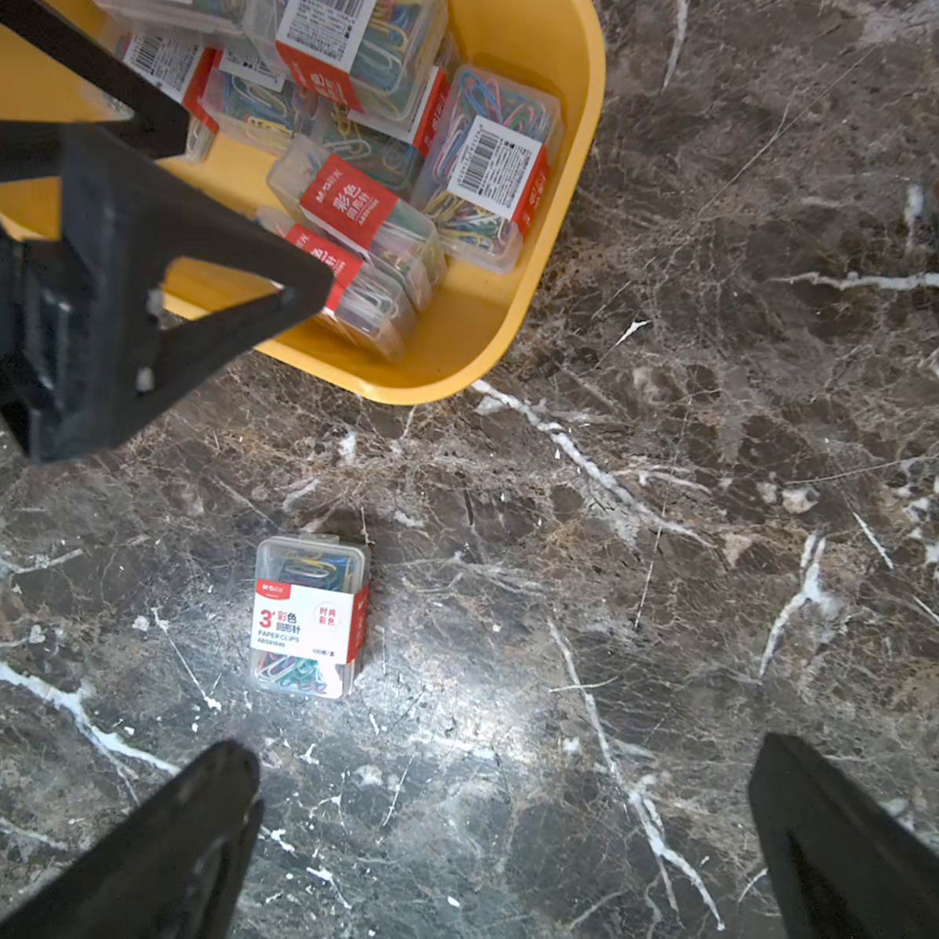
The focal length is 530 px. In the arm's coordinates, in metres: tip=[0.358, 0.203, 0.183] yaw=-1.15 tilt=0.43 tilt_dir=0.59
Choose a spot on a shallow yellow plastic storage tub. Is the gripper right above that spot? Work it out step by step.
Shallow yellow plastic storage tub: pixel (536, 41)
Going straight down, the gripper lands at: (533, 561)
Gap right in the image ≈ 0.000 m
Gap up in the image ≈ 0.209 m
Image right, in the arm's axes = (cos(yaw), sin(yaw)) = (cos(-1.15), sin(-1.15)) = (0.408, -0.913)
Image up, in the arm's axes = (-sin(yaw), cos(yaw)) = (0.913, 0.408)
Move = gap right · image right + gap up · image up = 0.000 · (0.408, -0.913) + 0.209 · (0.913, 0.408) = (0.191, 0.085) m
New position = tip + move = (0.358, 0.203) + (0.191, 0.085) = (0.549, 0.288) m
Distance to move = √(0.191² + 0.085²) = 0.209 m
Lined up (within 0.02 m)? 0.209 ≥ 0.02, so no
